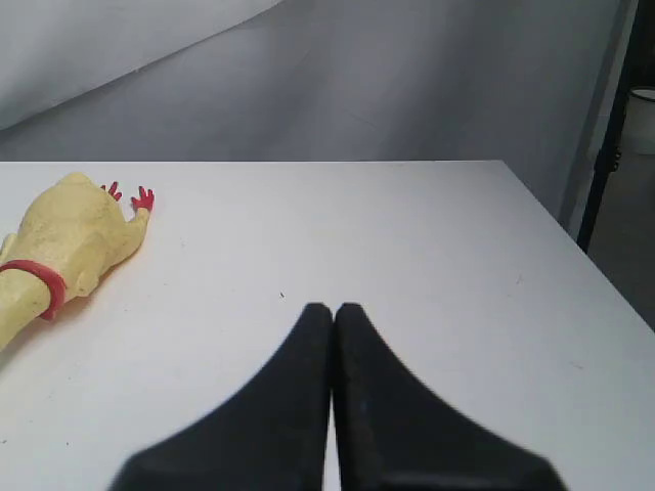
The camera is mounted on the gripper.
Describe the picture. A dark two-fingered gripper points over a mostly empty white table with a yellow rubber chicken at the left and a grey surface behind.
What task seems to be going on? The gripper may be about to pick up the rubber chicken, though it isn't touching it yet.
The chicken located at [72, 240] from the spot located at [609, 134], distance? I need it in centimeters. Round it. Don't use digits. Eighty-four centimetres
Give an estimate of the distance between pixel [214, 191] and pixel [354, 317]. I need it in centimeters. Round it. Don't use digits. Fifty-one centimetres
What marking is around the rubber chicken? A red band
